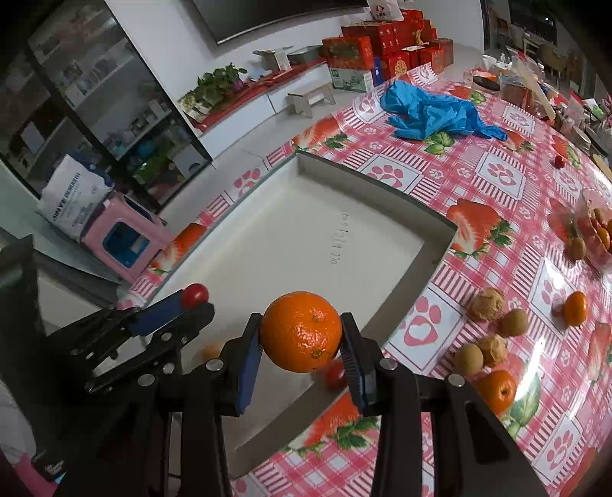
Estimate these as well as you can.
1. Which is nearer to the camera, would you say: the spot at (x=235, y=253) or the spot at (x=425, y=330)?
The nearer one is the spot at (x=425, y=330).
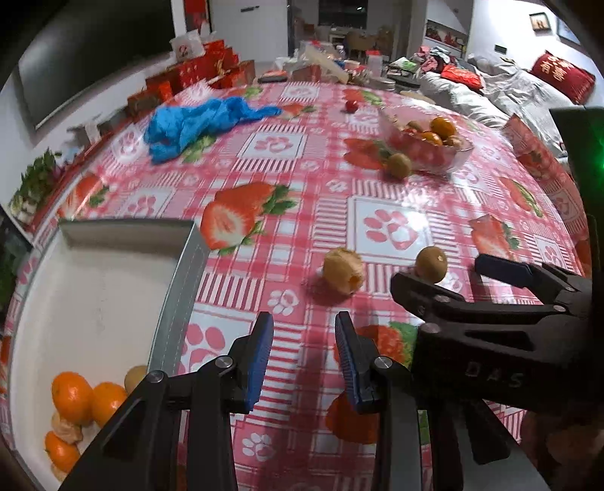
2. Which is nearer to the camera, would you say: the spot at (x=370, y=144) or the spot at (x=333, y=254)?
The nearer one is the spot at (x=333, y=254).
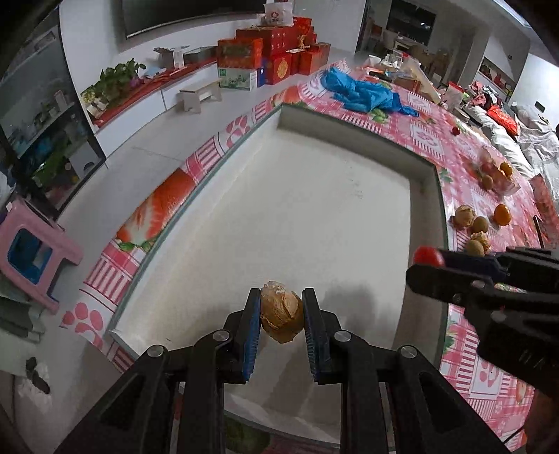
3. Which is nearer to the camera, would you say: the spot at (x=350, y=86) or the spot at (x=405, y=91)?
The nearer one is the spot at (x=350, y=86).
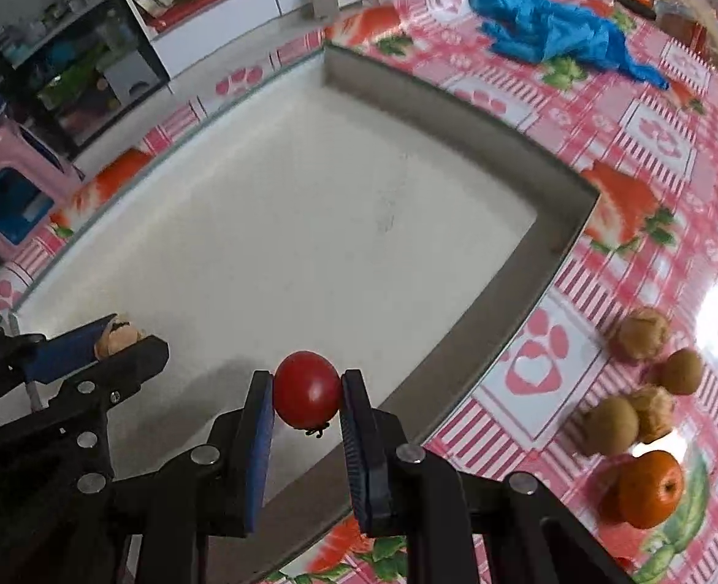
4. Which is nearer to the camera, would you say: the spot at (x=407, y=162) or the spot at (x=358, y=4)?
The nearer one is the spot at (x=407, y=162).
